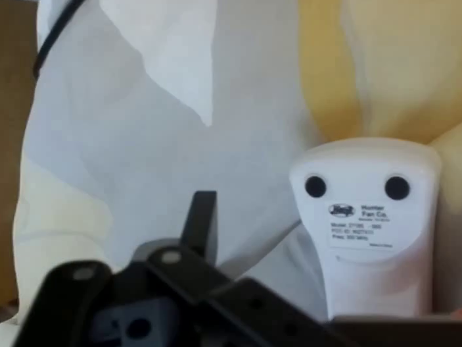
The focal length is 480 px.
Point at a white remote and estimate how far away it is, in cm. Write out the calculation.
Location: (363, 180)
Edges: (306, 230), (433, 225)
Size in the image = sqrt((433 - 306)^2 + (230 - 225)^2) = 127 px
Physical size: about 5.3 cm
Depth = focal length * physical size / size in the image = 480 * 5.3 / 127 = 20.0 cm
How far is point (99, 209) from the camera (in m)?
0.297
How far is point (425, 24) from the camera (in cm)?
19.8
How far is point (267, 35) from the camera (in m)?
0.225
